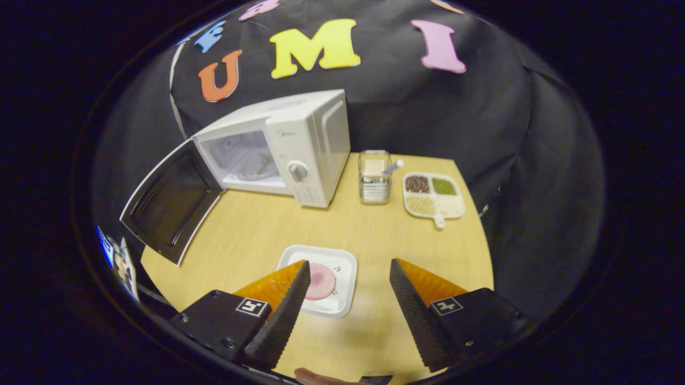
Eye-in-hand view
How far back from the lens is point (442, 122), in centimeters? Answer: 50.3 cm.
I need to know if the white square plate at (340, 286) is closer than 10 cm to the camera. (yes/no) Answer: No.
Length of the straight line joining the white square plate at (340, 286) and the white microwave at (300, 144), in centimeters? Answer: 28.2 cm.
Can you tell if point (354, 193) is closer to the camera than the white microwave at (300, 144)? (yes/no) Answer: No.
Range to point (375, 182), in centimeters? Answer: 39.1 cm.
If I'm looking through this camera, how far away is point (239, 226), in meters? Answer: 0.383 m.
